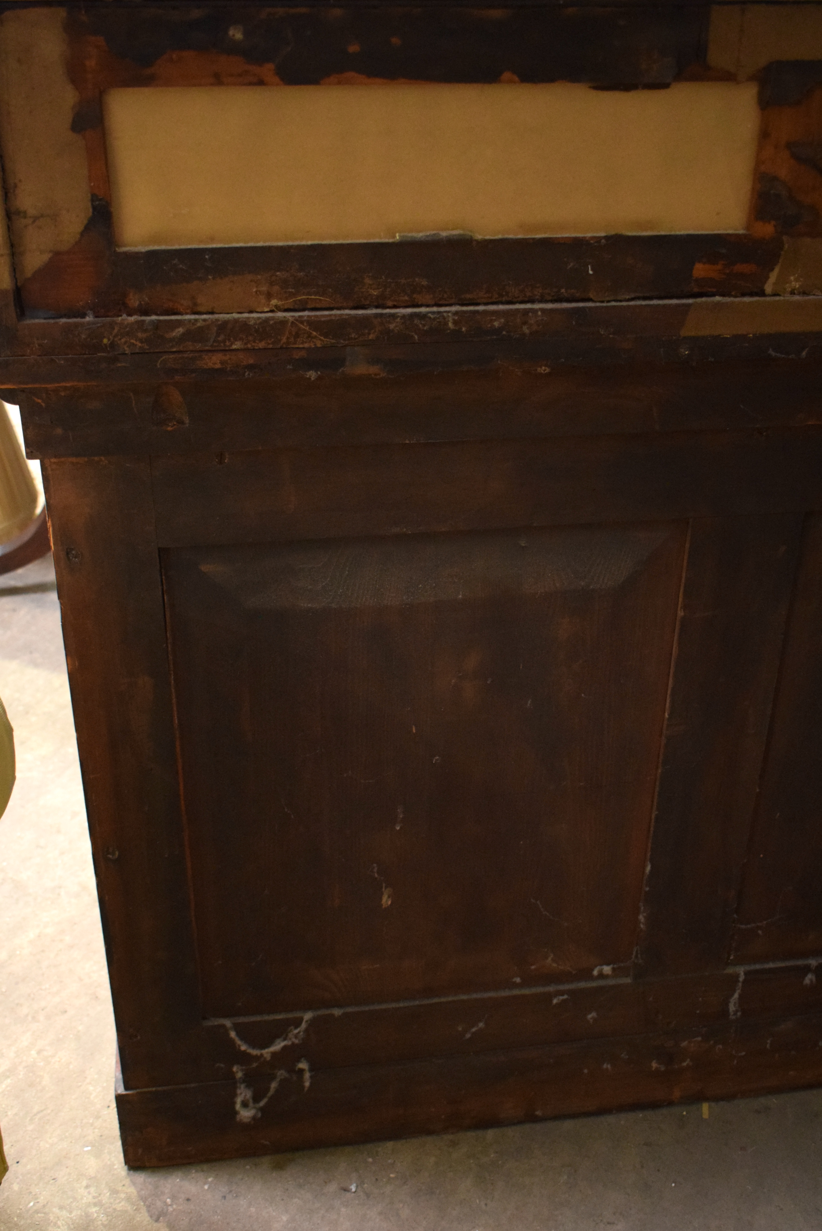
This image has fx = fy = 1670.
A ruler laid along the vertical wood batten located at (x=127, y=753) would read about 0.6 m.
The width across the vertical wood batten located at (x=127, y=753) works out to 0.1 m.
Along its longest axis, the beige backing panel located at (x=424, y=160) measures 0.6 m.
